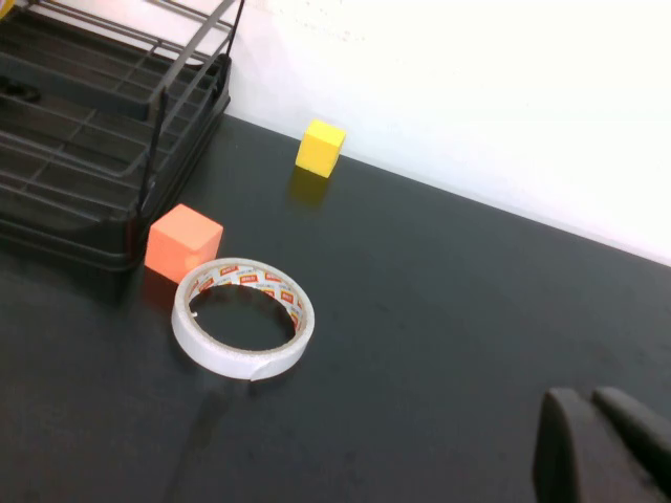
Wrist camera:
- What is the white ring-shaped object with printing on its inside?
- It is a roll of tape.
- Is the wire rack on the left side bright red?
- No, the wire rack is black.
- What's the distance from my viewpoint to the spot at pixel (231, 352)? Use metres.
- I'd say 0.398 meters.
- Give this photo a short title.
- Items on a dark tabletop
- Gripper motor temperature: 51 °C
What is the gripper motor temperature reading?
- The gripper motor temperature is 51 °C.
